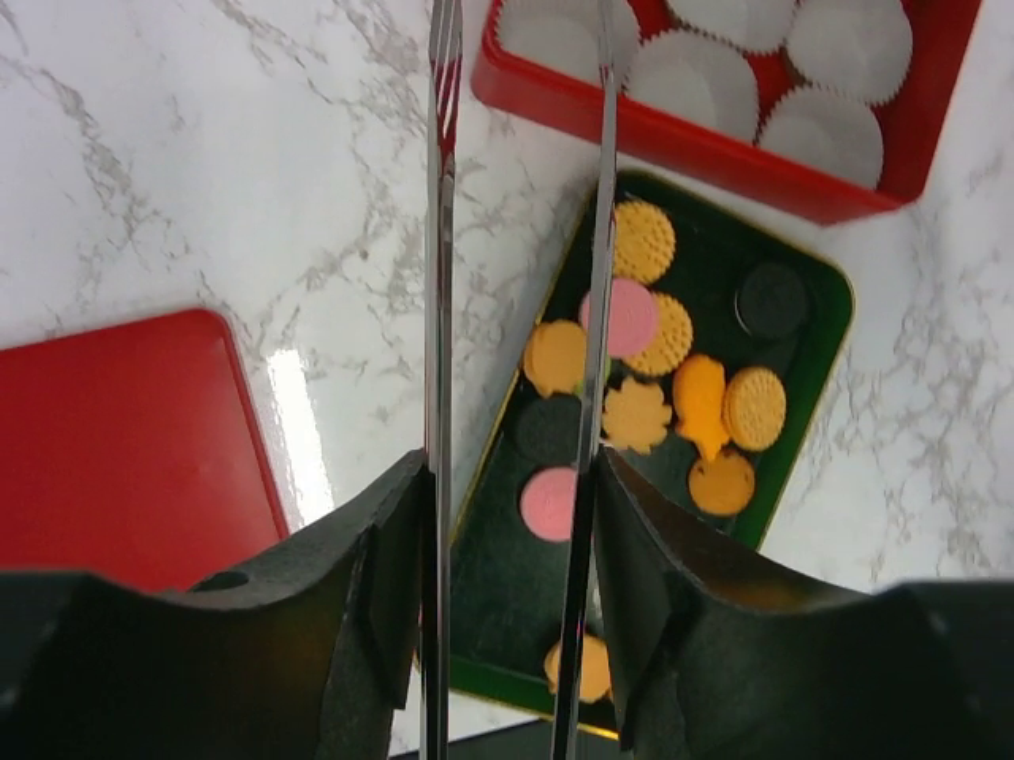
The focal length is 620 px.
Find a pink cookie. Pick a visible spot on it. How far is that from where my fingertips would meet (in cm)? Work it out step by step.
Where the fingertips would meet: at (509, 460), depth ≈ 14.9 cm
Pink cookie: at (547, 497), depth ≈ 36.3 cm
Forward = object depth - fingertip depth = 36.3 - 14.9 = 21.4 cm
Right of the fingertips ≈ 2.0 cm
Down from the fingertips ≈ 4.9 cm
Distance = sqrt(forward^2 + right^2 + down^2) = sqrt(21.4^2 + 2.0^2 + 4.9^2) = 22.0 cm
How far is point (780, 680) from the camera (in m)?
0.049
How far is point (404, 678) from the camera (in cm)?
10.7
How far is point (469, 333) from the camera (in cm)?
35.8
